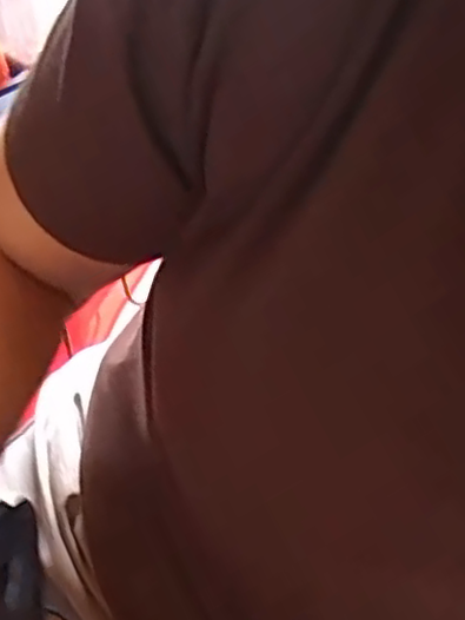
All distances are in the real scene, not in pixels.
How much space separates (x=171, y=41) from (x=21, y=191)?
99 millimetres

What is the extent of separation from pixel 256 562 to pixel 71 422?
0.736ft

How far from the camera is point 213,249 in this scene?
25.4cm

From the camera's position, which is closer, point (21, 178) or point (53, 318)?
point (21, 178)

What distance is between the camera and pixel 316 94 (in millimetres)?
214

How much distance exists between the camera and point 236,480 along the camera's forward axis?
0.29 meters

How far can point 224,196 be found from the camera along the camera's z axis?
0.24m

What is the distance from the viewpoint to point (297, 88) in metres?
0.21

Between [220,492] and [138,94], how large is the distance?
0.485 ft

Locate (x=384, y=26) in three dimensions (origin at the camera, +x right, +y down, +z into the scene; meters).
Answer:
(0.037, -0.070, 0.201)

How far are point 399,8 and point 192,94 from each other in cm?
6.6

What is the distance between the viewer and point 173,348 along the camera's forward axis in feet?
0.95

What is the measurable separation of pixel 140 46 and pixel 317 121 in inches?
2.46

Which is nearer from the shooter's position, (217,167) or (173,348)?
(217,167)

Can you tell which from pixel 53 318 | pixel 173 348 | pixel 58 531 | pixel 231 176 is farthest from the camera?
pixel 58 531

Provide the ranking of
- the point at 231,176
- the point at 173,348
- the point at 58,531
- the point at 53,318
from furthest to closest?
the point at 58,531 → the point at 53,318 → the point at 173,348 → the point at 231,176

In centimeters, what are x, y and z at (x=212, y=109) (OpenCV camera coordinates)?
(-0.6, -5.8, 23.4)

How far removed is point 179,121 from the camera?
243 millimetres

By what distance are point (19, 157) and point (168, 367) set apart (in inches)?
3.79

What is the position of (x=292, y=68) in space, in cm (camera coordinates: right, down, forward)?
(1.6, -6.4, 21.4)

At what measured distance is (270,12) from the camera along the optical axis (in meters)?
0.21

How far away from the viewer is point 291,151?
22.3 centimetres
